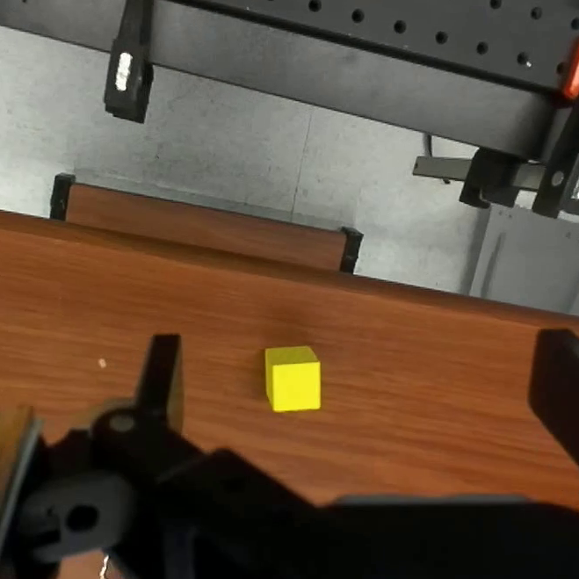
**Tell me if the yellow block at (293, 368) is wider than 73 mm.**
no

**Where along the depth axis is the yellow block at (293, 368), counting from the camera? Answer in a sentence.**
The camera sees the yellow block at (293, 368) at a depth of 39.9 cm.

